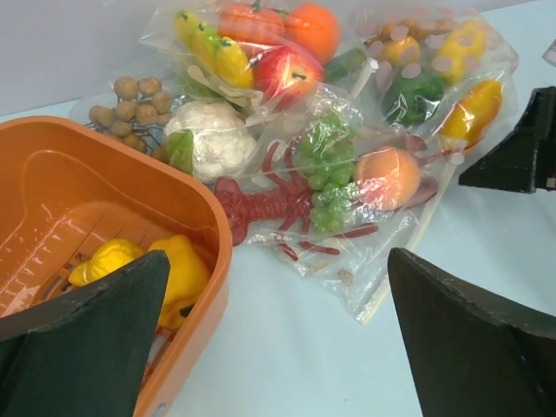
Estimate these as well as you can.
The estimated depth of point (371, 276) from the camera is 45.5 centimeters.
The estimated depth of point (108, 340) from the camera is 9.9 centimeters.
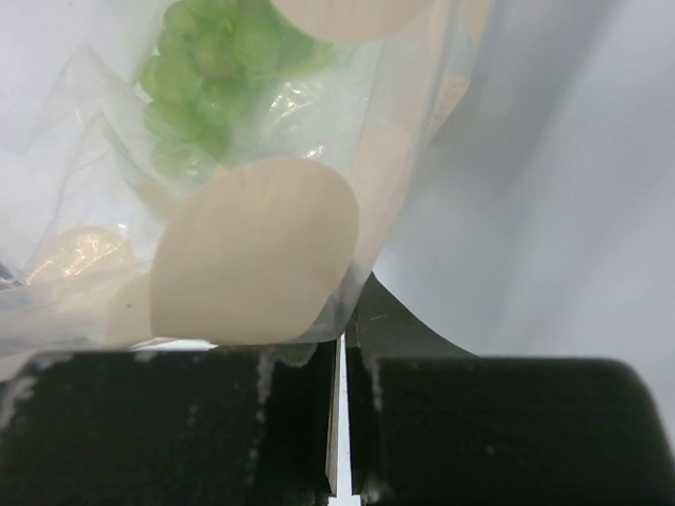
The estimated depth of point (533, 259) from the camera is 15.9 centimeters.
The estimated depth of point (496, 82) from the camera is 16.1 centimeters.
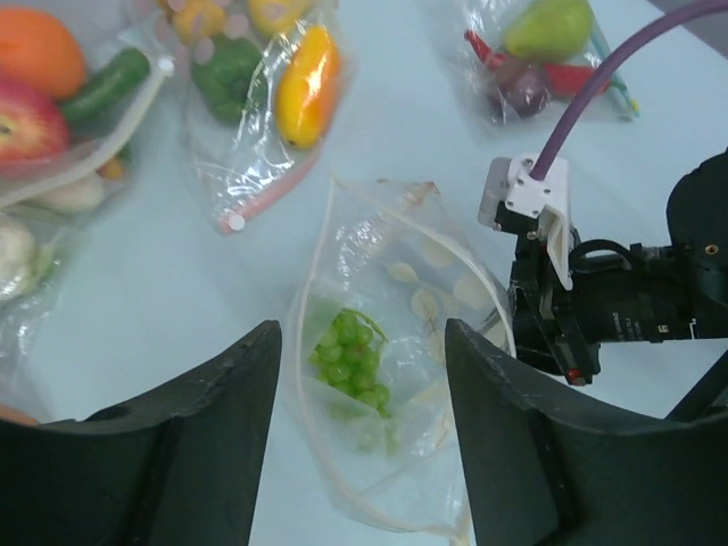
The estimated depth of point (183, 355) from the camera is 40.6 centimeters.
The estimated depth of point (653, 135) from the camera is 47.1 centimeters.
